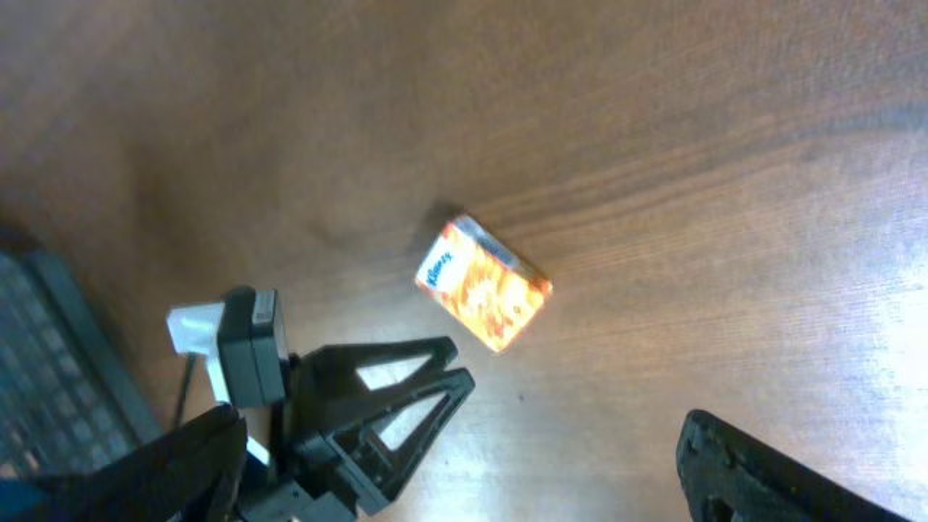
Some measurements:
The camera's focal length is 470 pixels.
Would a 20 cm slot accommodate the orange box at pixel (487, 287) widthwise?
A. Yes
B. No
A.
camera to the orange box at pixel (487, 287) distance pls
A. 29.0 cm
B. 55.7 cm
A.
